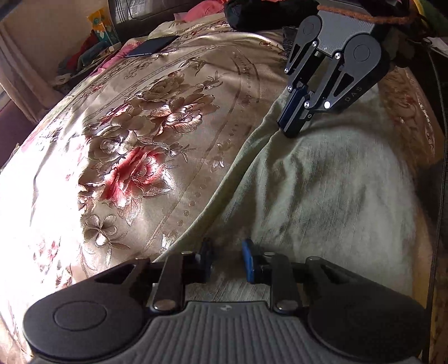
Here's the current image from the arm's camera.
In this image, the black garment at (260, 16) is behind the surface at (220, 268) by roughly twenty-eight centimetres.
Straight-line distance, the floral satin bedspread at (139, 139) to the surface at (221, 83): sixteen centimetres.
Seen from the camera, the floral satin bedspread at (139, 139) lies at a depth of twenty-seven centimetres.
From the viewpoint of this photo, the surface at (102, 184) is twenty-three centimetres away.
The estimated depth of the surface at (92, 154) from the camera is twenty-seven centimetres.
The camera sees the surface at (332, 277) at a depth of eight centimetres.
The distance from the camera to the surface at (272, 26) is forty-six centimetres.
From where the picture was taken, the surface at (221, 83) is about thirty-one centimetres away.
